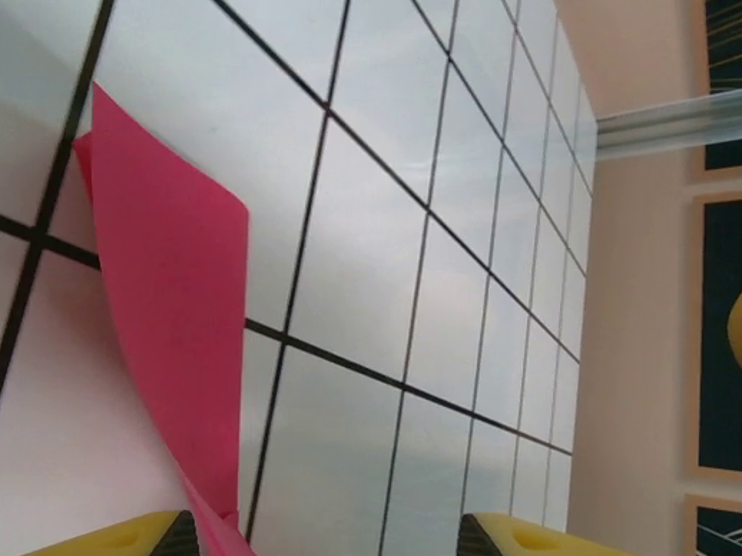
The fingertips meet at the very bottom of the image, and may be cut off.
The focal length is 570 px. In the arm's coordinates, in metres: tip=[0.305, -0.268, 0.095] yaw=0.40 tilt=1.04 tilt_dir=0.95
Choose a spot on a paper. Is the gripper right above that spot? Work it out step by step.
Paper: pixel (171, 228)
Going straight down, the gripper lands at: (45, 465)
Error right in the picture ≈ 0.036 m
Error up in the picture ≈ 0.065 m
Picture right, in the arm's axes = (cos(yaw), sin(yaw)) = (cos(0.40), sin(0.40)) = (0.921, 0.389)
Picture up, in the arm's axes = (-sin(yaw), cos(yaw)) = (-0.389, 0.921)
Move = error right × picture right + error up × picture up = 0.036 × (0.921, 0.389) + 0.065 × (-0.389, 0.921) = (0.008, 0.074) m
New position = tip + move = (0.305, -0.268) + (0.008, 0.074) = (0.313, -0.194) m
Length of the move = √(0.008² + 0.074²) = 0.074 m
Lined up (within 0.02 m)? 0.074 ≥ 0.02, so no
